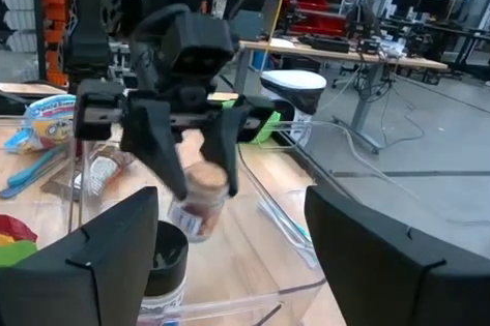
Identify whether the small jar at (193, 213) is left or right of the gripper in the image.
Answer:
left
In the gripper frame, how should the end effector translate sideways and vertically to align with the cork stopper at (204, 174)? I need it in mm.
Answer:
left: 6 millimetres; down: 56 millimetres
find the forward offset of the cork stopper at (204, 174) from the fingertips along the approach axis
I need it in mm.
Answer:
131 millimetres
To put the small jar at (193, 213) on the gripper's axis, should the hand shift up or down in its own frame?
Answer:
down
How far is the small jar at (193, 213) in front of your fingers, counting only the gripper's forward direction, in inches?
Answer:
4.6 inches
